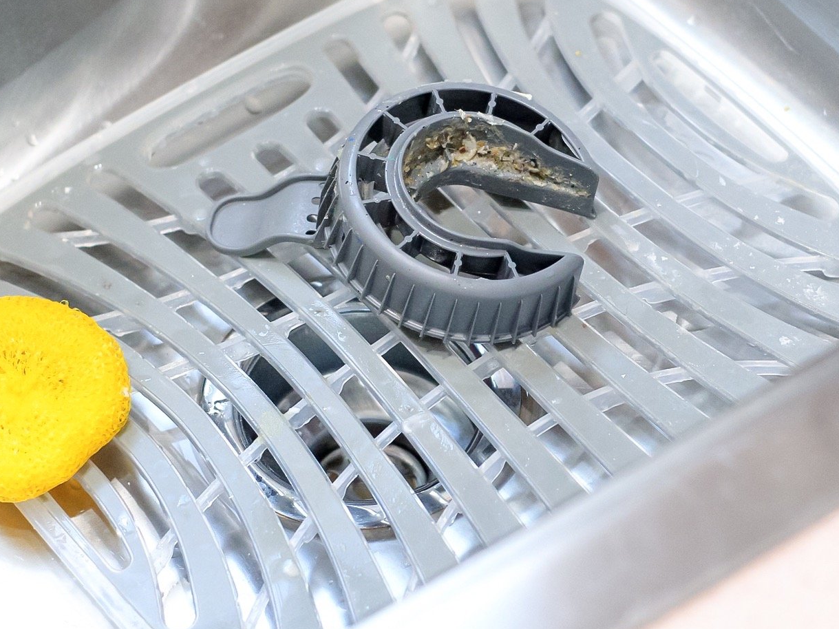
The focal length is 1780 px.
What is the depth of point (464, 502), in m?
0.658
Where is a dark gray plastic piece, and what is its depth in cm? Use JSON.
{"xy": [409, 235], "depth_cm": 67.7}
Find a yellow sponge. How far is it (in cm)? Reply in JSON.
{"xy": [24, 394], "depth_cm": 64.2}
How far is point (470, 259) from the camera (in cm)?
68.0
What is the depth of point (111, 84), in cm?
77.6
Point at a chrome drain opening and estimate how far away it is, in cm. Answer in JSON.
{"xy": [362, 413], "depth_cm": 70.6}
